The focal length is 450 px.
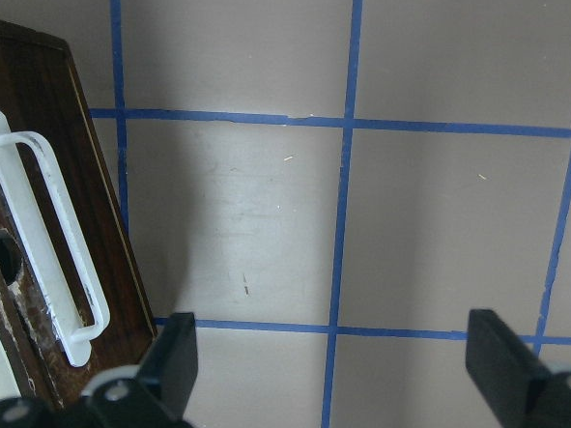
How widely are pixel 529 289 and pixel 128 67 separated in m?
0.49

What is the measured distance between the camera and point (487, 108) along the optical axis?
454 millimetres

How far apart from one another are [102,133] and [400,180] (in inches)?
12.44

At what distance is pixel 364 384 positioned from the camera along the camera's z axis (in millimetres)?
536

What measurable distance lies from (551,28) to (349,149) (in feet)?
0.75

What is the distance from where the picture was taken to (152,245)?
50.5 cm

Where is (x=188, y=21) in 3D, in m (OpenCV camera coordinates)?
(-0.095, -0.190, 0.448)

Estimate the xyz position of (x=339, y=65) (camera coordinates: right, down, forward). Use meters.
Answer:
(0.054, -0.149, 0.451)

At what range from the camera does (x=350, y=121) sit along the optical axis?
0.46 meters

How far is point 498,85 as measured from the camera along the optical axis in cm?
44.8

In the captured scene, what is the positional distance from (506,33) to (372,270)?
0.907 feet

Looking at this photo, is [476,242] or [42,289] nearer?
[42,289]

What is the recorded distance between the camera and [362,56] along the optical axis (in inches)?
17.65

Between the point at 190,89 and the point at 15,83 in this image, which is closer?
the point at 15,83

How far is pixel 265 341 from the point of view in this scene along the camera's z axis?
528 millimetres

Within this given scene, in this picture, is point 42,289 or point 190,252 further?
point 190,252

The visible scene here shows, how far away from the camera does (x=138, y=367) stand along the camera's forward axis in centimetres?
11.2

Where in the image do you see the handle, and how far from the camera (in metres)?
(71,222), 0.333 metres
